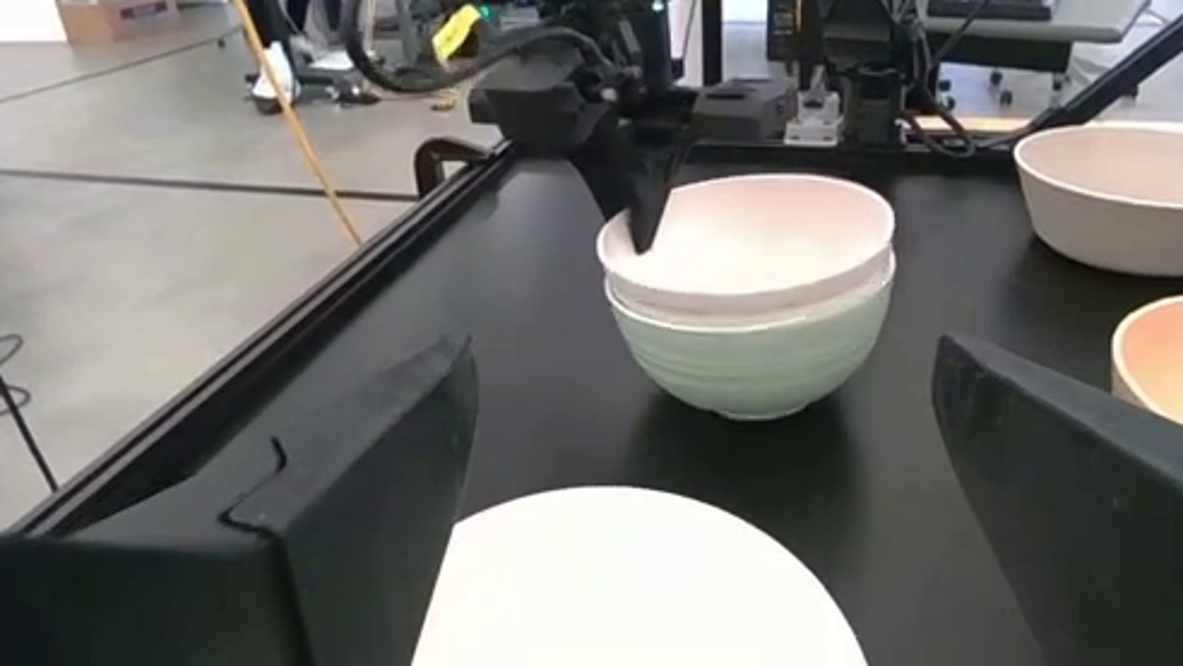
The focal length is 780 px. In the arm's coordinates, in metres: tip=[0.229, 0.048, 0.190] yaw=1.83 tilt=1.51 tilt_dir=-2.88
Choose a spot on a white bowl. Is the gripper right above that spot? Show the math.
White bowl: at (753, 234)
Where the gripper would land: below the picture
Error right in the picture ≈ 0.051 m
Error up in the picture ≈ 0.338 m
Picture right, in the arm's axes = (cos(yaw), sin(yaw)) = (cos(1.83), sin(1.83)) = (-0.256, 0.967)
Picture up, in the arm's axes = (-sin(yaw), cos(yaw)) = (-0.967, -0.256)
Move = error right × picture right + error up × picture up = 0.051 × (-0.256, 0.967) + 0.338 × (-0.967, -0.256) = (-0.340, -0.037) m
New position = tip + move = (0.229, 0.048) + (-0.340, -0.037) = (-0.111, 0.011) m
Length of the move = √((-0.340)² + (-0.037)²) = 0.342 m
Lined up (within 0.02 m)? 0.342 ≥ 0.02, so no
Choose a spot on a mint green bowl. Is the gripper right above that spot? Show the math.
Mint green bowl: at (751, 352)
Where the gripper would land: below the picture
Error right in the picture ≈ 0.034 m
Error up in the picture ≈ 0.214 m
Picture right, in the arm's axes = (cos(yaw), sin(yaw)) = (cos(1.83), sin(1.83)) = (-0.256, 0.967)
Picture up, in the arm's axes = (-sin(yaw), cos(yaw)) = (-0.967, -0.256)
Move = error right × picture right + error up × picture up = 0.034 × (-0.256, 0.967) + 0.214 × (-0.967, -0.256) = (-0.216, -0.022) m
New position = tip + move = (0.229, 0.048) + (-0.216, -0.022) = (0.013, 0.026) m
Length of the move = √((-0.216)² + (-0.022)²) = 0.217 m
Lined up (within 0.02 m)? 0.217 ≥ 0.02, so no
